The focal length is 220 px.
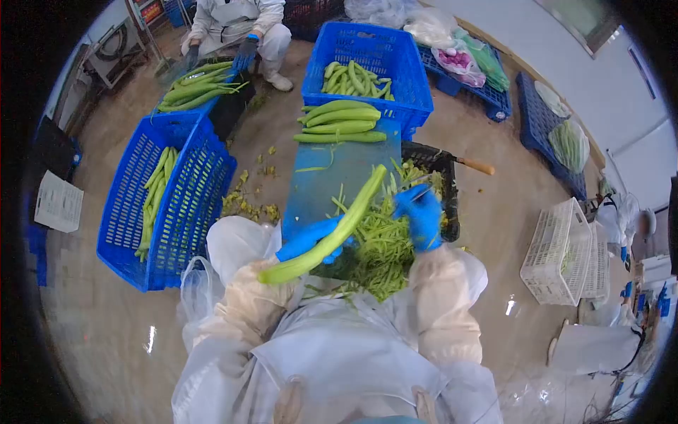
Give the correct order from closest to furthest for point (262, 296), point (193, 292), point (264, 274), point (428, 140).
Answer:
1. point (264, 274)
2. point (262, 296)
3. point (193, 292)
4. point (428, 140)

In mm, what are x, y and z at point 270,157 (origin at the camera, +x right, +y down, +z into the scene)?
(-424, -342, 982)

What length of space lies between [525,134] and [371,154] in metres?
1.47

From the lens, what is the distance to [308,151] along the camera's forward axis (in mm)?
640

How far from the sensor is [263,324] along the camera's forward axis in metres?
0.35

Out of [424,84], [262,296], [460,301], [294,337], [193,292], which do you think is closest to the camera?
[294,337]

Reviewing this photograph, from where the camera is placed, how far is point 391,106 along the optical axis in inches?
26.96

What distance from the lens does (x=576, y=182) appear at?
106.6cm

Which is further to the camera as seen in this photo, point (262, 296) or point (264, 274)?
point (262, 296)

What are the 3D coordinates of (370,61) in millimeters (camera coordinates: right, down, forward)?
(95, -1028, 1072)

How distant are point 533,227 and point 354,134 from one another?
4.303ft

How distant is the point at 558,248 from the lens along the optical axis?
78.9 centimetres

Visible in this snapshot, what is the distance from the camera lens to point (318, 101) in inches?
25.54

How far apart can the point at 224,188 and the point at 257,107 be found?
51.9 centimetres

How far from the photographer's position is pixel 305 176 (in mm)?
622

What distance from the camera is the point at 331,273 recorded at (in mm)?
861

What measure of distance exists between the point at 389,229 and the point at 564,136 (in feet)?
5.42

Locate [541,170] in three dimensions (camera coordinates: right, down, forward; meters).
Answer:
(1.448, -0.437, 1.189)

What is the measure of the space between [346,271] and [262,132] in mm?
825

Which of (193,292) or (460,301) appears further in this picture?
(193,292)

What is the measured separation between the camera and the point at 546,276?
2.780 ft

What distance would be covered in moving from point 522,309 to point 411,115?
1305 mm
